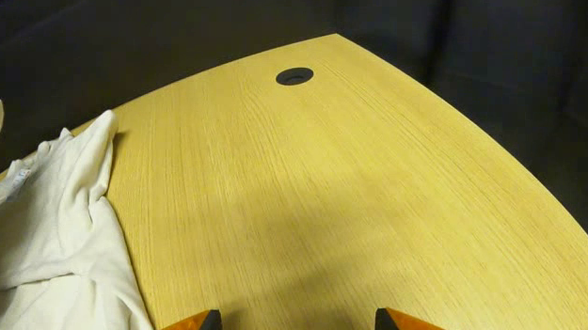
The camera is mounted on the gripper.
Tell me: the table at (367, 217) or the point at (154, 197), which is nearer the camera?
the table at (367, 217)

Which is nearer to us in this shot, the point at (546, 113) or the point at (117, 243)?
the point at (117, 243)

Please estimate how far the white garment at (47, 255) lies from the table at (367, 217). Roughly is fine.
34 cm

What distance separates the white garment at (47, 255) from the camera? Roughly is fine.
24 cm

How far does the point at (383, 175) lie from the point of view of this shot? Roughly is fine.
27 cm

